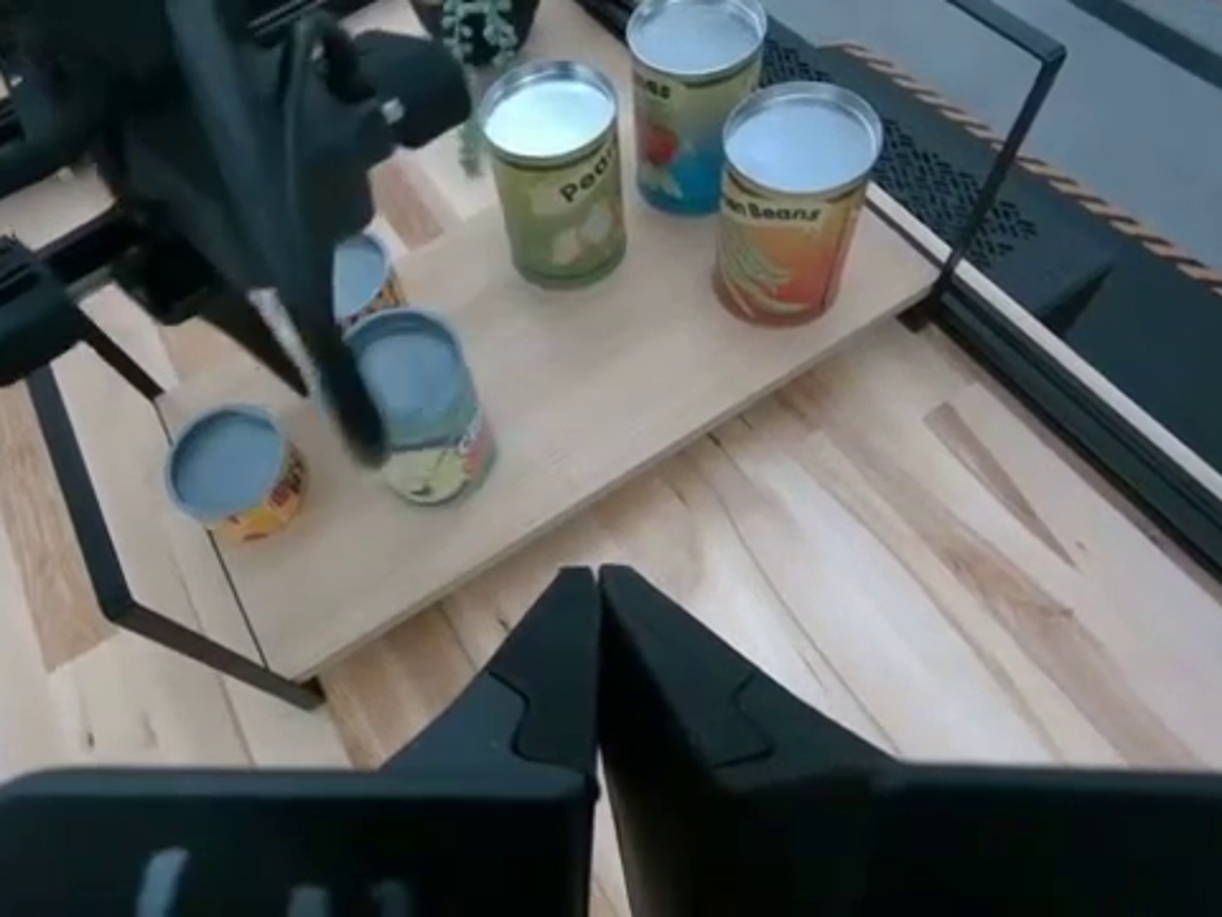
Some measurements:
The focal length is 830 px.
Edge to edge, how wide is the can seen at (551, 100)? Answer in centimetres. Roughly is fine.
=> 6 centimetres
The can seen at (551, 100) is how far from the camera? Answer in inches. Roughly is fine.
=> 16 inches
